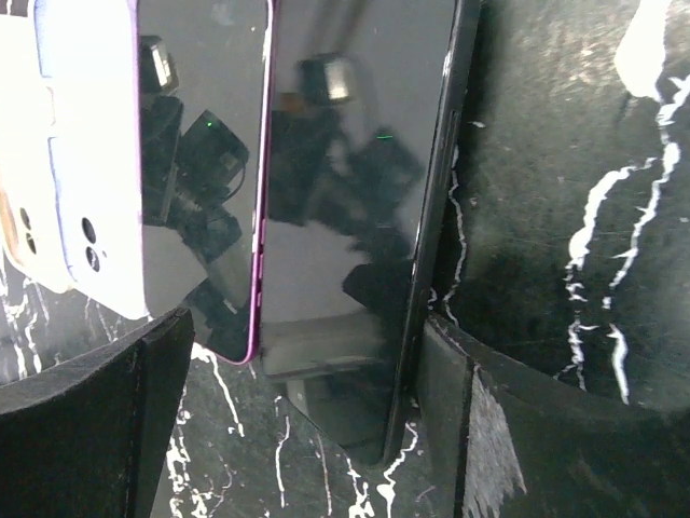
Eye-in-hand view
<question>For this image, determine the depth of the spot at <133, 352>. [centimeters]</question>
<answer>10.2 centimeters</answer>
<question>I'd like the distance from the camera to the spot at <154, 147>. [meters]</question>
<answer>0.192 meters</answer>
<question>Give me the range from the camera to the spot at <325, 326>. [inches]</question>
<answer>6.3 inches</answer>
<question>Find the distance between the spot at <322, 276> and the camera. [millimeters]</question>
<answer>156 millimeters</answer>
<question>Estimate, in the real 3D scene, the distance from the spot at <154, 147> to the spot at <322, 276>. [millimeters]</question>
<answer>97 millimeters</answer>
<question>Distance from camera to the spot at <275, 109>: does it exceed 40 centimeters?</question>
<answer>No</answer>
